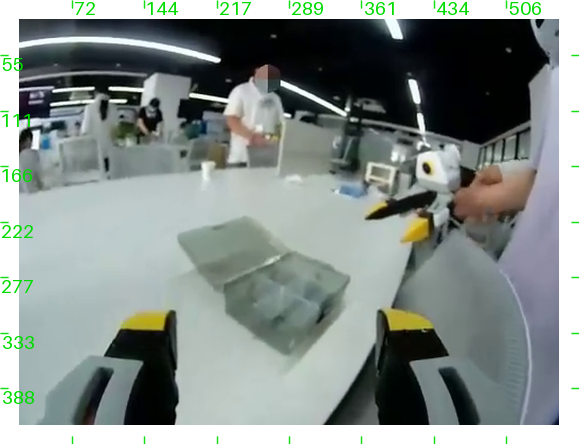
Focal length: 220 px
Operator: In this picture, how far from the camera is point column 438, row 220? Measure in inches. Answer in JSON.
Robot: {"result_in": 12.2}
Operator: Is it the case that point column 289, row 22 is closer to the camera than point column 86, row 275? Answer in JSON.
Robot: {"result": false}
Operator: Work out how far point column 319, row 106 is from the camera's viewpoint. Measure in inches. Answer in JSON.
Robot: {"result_in": 195.7}
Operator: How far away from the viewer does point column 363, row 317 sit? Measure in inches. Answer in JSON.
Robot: {"result_in": 12.7}
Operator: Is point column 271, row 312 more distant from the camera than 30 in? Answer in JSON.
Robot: {"result": false}
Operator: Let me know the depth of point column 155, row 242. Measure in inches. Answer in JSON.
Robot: {"result_in": 16.7}
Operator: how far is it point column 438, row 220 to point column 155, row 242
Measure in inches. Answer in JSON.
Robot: {"result_in": 21.5}
